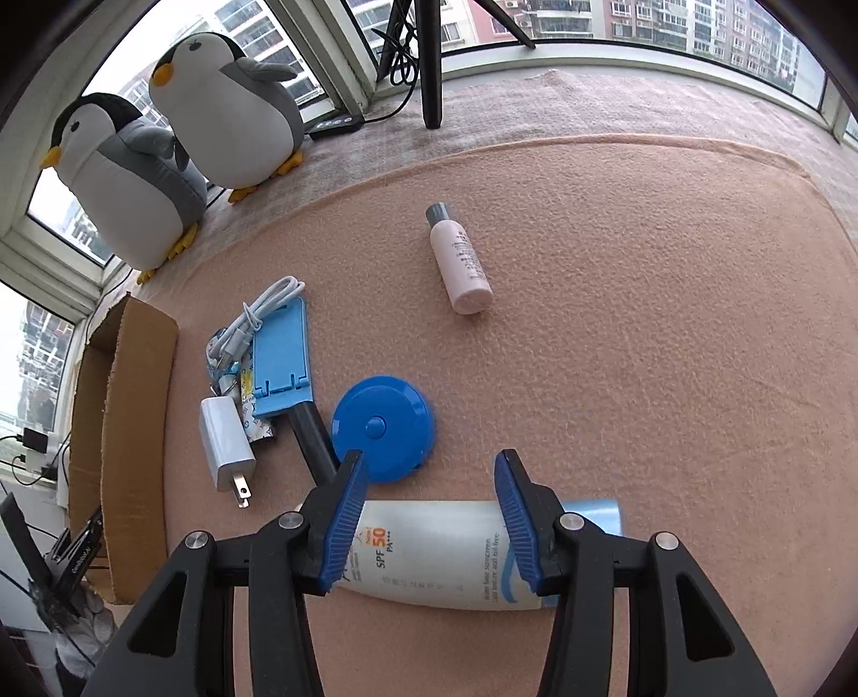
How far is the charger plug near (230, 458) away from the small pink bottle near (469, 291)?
14.8 cm

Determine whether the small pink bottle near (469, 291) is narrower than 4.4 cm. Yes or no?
Yes

